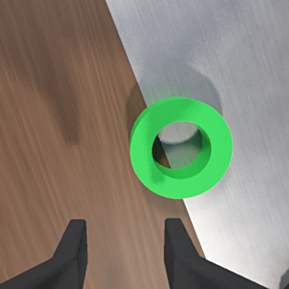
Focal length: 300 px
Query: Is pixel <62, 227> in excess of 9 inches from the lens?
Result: nope
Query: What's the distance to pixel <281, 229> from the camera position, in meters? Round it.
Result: around 0.20 meters
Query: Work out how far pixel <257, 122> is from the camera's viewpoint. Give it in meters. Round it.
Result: around 0.18 meters
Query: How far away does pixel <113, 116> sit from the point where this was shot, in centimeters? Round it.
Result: around 17 centimeters
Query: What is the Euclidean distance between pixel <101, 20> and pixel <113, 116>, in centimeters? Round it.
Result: around 5 centimeters
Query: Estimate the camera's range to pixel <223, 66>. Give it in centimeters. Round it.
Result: around 17 centimeters
